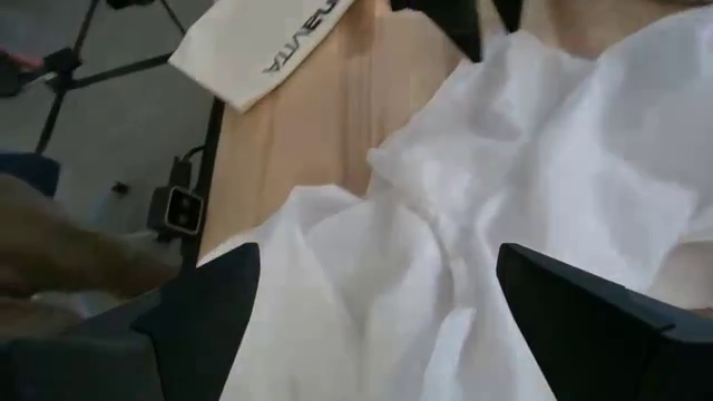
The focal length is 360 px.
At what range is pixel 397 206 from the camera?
295 mm

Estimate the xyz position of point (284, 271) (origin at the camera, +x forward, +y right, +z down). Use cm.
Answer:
(29.9, -5.9, 5.7)

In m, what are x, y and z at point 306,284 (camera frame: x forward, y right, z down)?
(0.294, -0.039, 0.067)

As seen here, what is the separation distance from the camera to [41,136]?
2036 millimetres

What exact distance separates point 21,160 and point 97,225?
1.946 feet

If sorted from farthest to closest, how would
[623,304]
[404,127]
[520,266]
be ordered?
[404,127], [520,266], [623,304]

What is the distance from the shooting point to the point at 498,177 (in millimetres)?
297

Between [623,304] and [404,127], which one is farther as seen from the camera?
[404,127]

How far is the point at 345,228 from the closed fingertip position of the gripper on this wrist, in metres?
0.21

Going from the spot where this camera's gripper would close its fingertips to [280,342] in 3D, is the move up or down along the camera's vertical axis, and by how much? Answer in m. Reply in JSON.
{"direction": "down", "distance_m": 0.094}

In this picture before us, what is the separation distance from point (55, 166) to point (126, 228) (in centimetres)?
47.6

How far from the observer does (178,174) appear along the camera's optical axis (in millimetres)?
400

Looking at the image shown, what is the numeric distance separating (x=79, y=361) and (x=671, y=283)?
336mm

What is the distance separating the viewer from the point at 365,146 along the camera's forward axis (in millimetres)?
376

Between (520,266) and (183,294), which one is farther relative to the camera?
(520,266)

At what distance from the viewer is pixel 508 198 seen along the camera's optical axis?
0.933 feet

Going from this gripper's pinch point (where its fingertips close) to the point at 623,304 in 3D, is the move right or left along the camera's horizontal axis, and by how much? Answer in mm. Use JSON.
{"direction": "right", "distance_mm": 41}

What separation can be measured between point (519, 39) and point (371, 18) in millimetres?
178

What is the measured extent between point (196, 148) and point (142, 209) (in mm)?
1358

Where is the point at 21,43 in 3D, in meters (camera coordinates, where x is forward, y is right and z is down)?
(2.533, -2.356, -1.116)

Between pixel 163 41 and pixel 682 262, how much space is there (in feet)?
7.78

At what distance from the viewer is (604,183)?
279 mm

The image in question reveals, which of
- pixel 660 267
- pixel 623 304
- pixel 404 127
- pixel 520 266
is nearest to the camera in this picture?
pixel 623 304

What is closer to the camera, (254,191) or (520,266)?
(520,266)

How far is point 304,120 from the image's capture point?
1.359ft

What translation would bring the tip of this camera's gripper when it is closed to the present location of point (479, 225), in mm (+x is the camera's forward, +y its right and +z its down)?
(162, 83, -1)

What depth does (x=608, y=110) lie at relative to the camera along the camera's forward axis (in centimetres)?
29.9
